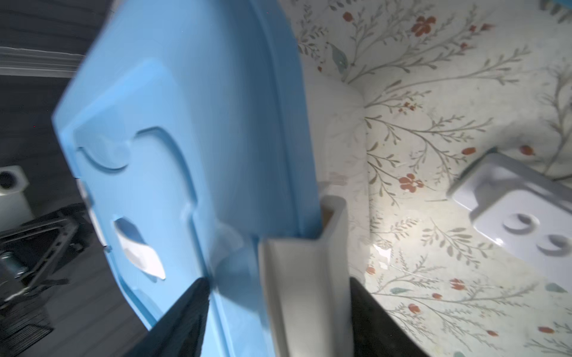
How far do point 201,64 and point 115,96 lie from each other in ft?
0.210

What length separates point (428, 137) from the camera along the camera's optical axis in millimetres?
179

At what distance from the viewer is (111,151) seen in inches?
4.75

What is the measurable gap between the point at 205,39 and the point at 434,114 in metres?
0.197

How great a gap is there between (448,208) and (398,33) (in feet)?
0.506

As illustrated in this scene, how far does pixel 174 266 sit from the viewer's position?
0.114 meters

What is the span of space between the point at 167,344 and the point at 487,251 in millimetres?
249

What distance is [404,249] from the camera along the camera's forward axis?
21.8 centimetres

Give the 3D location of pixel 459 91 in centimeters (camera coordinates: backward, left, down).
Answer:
(-16.0, -14.7, -6.2)

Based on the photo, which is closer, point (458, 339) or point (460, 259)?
point (460, 259)

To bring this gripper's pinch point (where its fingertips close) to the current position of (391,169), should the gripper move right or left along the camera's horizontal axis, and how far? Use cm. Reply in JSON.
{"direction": "right", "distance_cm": 11.9}

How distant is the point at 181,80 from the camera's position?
0.062 meters

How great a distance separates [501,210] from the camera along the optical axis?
0.423ft

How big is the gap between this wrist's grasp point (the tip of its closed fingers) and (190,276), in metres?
0.045

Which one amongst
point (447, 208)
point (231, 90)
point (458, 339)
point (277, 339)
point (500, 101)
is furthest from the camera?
point (458, 339)

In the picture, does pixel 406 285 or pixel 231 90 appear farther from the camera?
pixel 406 285

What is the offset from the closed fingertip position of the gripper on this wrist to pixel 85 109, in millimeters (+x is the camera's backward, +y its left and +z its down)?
(-31, 118, -88)

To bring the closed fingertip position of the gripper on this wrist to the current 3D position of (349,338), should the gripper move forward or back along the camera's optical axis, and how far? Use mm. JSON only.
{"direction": "back", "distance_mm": 17}

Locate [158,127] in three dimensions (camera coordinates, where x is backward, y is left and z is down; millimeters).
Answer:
(-80, 47, -17)

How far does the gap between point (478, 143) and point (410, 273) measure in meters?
0.140

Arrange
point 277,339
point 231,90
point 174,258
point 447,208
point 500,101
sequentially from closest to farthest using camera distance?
point 231,90
point 277,339
point 174,258
point 500,101
point 447,208

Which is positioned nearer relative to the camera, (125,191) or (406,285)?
(125,191)

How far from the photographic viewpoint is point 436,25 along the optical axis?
157 mm

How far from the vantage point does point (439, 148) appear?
0.177m

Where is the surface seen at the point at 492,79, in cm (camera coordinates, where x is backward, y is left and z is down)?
(-14.8, -16.0, -6.6)

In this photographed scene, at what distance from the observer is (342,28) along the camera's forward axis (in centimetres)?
19.5

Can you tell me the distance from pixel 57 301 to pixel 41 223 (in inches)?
19.21
